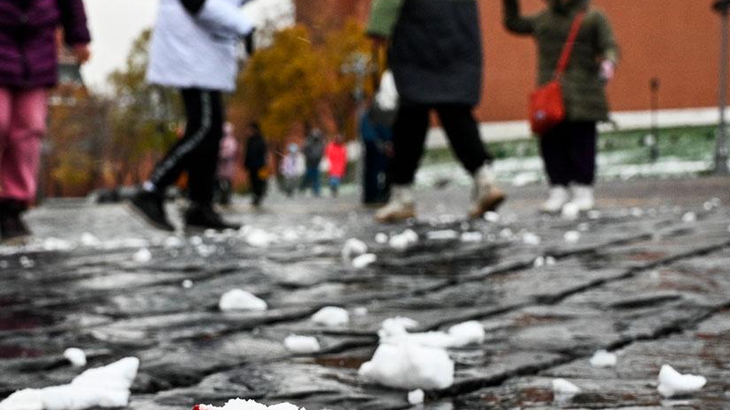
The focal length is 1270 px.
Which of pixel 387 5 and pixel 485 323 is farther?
pixel 387 5

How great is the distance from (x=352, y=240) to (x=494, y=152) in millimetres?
37626

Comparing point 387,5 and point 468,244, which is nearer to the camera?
point 468,244

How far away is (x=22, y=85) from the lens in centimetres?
675

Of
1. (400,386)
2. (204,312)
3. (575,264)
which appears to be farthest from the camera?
(575,264)

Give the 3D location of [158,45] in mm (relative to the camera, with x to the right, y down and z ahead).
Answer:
(-1241, -963, 7575)

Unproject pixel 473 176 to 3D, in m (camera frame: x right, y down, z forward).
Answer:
(0.75, -0.20, 9.04)

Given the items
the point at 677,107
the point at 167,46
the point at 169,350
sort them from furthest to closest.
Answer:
the point at 677,107 → the point at 167,46 → the point at 169,350

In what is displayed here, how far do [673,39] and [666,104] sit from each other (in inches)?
78.8

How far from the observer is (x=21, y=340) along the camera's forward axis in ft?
10.5

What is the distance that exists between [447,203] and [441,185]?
16.6 metres

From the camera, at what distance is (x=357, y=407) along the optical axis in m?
2.21

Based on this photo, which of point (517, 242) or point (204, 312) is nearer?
point (204, 312)

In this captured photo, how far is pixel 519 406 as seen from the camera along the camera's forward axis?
7.31ft

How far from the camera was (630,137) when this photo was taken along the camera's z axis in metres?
40.5

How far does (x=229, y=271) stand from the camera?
5.10 meters

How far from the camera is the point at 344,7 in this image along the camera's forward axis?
67150 mm

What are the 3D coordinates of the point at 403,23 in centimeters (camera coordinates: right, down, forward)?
(26, -124, 879)

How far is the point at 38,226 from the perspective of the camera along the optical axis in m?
12.2

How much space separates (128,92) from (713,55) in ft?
103

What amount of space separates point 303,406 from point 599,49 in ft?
26.0

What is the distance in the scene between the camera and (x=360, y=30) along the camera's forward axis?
54.6 meters

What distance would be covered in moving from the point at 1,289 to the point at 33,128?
2.54 meters
